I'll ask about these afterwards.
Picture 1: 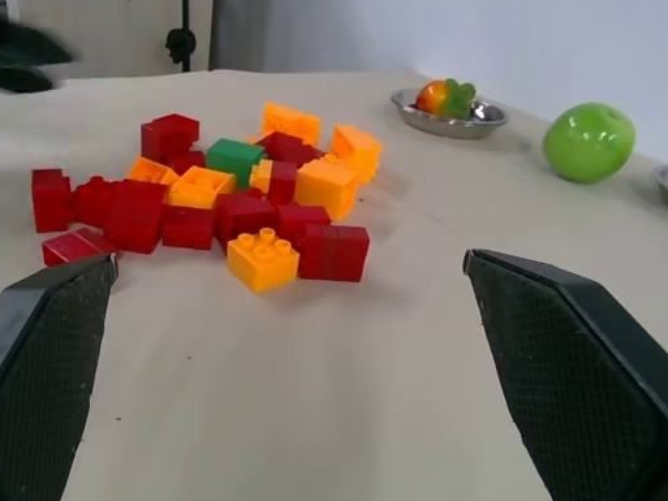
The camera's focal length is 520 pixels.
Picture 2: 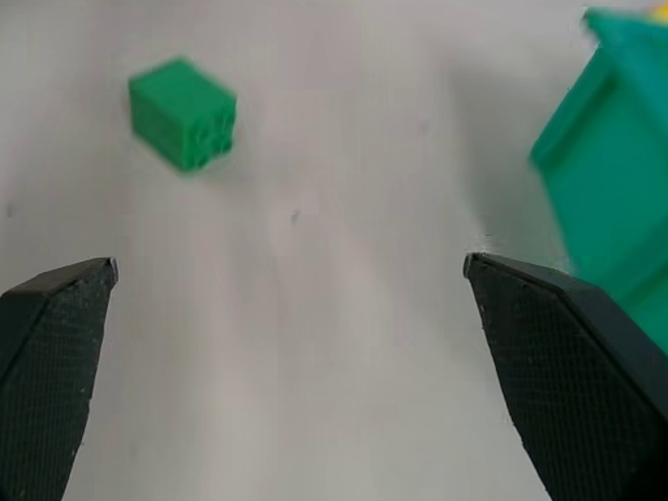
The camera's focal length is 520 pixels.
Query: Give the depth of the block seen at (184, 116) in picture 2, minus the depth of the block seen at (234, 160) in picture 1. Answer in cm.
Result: -17.3
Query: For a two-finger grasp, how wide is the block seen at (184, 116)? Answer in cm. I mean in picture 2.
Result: 5.5
